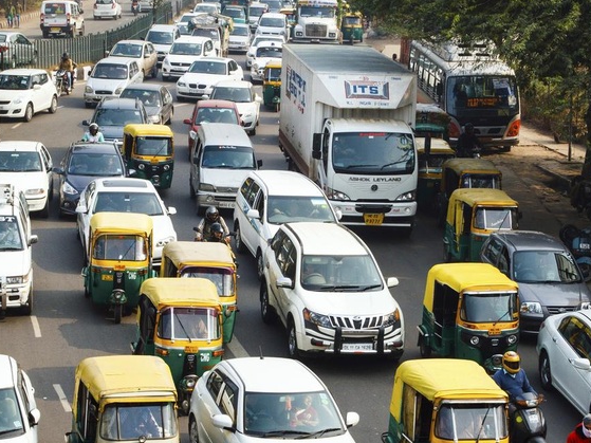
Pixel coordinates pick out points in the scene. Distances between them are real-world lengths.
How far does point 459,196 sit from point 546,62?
4.67 metres

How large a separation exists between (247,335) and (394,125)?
8.18 m

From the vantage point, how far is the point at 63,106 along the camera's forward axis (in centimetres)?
4381

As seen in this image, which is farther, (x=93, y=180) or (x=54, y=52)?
(x=54, y=52)

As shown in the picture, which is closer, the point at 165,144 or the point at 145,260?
the point at 145,260

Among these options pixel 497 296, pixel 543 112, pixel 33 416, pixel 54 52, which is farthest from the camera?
pixel 54 52

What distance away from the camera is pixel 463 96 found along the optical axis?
3740 centimetres

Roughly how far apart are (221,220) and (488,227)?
206 inches

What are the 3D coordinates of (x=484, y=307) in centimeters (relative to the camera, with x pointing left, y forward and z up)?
(-280, 1865, -127)

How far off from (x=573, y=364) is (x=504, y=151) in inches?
870

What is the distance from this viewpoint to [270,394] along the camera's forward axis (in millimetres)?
14332

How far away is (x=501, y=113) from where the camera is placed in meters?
37.5

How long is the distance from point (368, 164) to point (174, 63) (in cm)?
2522

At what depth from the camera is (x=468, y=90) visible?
123 ft

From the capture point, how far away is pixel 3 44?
50968mm

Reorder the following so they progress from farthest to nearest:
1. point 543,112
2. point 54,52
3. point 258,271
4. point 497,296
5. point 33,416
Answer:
1. point 54,52
2. point 543,112
3. point 258,271
4. point 497,296
5. point 33,416

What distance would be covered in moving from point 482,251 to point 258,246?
4239 millimetres

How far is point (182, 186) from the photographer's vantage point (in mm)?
31982

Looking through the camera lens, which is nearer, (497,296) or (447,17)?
(497,296)

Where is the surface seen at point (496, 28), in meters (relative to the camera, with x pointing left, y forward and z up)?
(-4.52, 28.35, 4.36)

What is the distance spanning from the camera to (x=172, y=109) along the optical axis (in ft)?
133

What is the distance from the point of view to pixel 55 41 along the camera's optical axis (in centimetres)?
5279

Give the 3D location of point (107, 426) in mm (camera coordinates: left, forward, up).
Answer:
(2038, 13769, -2223)
